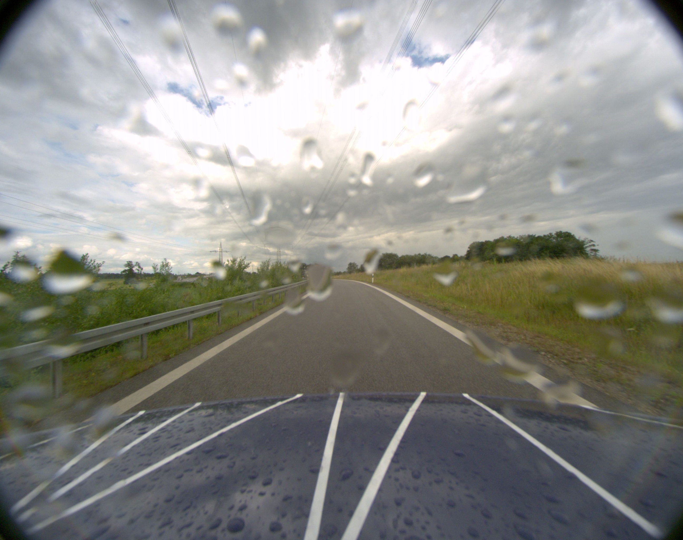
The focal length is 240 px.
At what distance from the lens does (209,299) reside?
10375 mm

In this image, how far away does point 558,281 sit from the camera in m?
10.3

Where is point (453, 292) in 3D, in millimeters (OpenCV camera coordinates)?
(6626, 1191, 14347)

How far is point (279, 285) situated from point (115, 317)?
1570 centimetres

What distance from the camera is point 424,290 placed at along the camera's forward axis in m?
18.8

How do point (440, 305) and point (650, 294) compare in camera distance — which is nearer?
point (650, 294)

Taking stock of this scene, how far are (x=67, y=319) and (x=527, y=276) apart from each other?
16.4 metres

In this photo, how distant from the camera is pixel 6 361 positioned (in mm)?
4251

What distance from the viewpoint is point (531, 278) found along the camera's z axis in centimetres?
1097

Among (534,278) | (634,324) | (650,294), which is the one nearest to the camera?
(634,324)

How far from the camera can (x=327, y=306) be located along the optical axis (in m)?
11.2

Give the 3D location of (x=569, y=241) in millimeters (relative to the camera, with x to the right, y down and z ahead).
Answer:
(73736, -10059, 78178)

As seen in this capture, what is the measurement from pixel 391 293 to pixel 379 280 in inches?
664

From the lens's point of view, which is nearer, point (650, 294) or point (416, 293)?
point (650, 294)

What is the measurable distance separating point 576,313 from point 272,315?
10.5m

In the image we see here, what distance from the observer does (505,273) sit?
48.4ft

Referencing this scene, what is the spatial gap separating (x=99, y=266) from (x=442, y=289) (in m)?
17.9

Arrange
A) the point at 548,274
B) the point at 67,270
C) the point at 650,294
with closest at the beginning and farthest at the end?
the point at 650,294, the point at 67,270, the point at 548,274

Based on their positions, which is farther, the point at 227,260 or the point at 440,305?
the point at 227,260

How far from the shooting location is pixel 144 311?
7.00 meters

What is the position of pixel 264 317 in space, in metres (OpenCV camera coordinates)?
(-2.97, 1.69, 9.05)

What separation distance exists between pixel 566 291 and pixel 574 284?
2.86 feet

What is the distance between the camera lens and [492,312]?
389 inches
